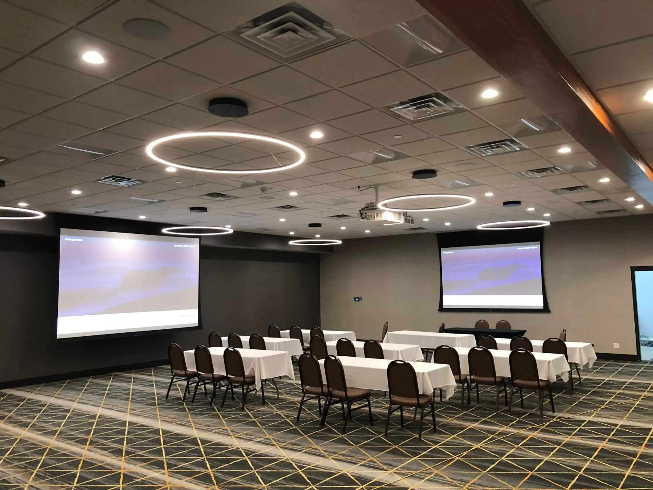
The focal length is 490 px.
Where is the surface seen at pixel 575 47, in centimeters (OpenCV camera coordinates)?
(192, -153, 377)

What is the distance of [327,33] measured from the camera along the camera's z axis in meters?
3.39

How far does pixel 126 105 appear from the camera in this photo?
15.1 ft

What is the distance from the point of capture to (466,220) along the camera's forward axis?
43.0 feet

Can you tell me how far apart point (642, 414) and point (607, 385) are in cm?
244

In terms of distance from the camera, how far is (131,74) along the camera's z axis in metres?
3.93

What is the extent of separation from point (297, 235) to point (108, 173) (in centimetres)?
957

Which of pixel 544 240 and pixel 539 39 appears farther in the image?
pixel 544 240

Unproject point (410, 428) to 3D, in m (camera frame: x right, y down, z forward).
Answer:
(1.16, 2.54, 6.75)

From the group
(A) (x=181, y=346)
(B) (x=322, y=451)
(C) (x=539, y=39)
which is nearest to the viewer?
(C) (x=539, y=39)

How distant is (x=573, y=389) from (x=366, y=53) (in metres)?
8.20

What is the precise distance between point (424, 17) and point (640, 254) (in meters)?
12.4

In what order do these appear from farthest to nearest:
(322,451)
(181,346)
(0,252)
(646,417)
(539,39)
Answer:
(181,346) → (0,252) → (646,417) → (322,451) → (539,39)

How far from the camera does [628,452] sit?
560 centimetres

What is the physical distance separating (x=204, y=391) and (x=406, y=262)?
957cm

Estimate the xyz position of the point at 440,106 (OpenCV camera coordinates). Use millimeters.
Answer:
(1136, -1377, 4867)

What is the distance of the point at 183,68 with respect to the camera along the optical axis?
3861 mm

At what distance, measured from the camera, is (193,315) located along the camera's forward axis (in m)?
13.7

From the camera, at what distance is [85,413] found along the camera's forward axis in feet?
26.3

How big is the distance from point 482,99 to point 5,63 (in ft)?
13.2

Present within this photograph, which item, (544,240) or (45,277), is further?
(544,240)

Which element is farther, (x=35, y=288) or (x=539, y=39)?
(x=35, y=288)

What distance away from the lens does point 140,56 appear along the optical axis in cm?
362
